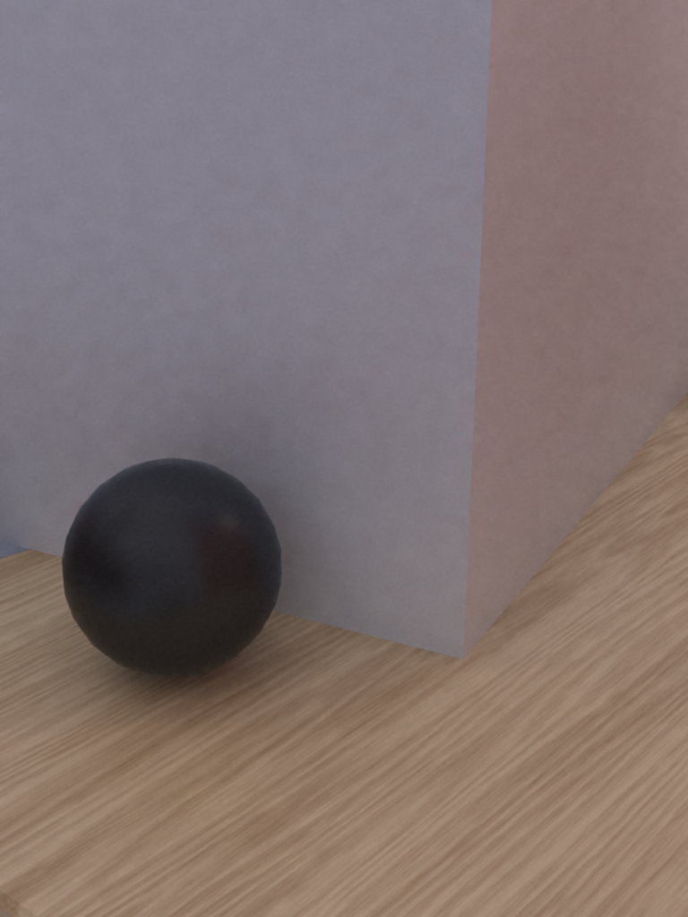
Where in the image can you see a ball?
[171,568]

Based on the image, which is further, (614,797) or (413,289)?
(413,289)

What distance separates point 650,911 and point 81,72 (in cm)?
24.9

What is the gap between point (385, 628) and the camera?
0.370m

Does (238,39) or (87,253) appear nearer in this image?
(238,39)

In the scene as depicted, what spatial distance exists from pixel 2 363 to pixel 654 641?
20.7cm

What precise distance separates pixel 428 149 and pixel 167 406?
110 millimetres

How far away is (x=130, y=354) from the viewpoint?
37.9cm

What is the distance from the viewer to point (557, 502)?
0.418 metres

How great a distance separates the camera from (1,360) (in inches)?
15.86

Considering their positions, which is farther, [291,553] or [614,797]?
[291,553]

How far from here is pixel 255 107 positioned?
33.5cm

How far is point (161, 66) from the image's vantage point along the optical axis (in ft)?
1.127

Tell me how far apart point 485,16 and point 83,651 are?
0.194 metres

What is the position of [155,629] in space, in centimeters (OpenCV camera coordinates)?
(-4.6, 4.1, 32.5)

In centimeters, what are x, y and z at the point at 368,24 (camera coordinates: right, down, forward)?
(0.6, -10.2, 31.4)

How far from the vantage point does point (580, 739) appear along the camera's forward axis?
1.074 feet

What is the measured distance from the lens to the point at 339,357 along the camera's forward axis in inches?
13.71
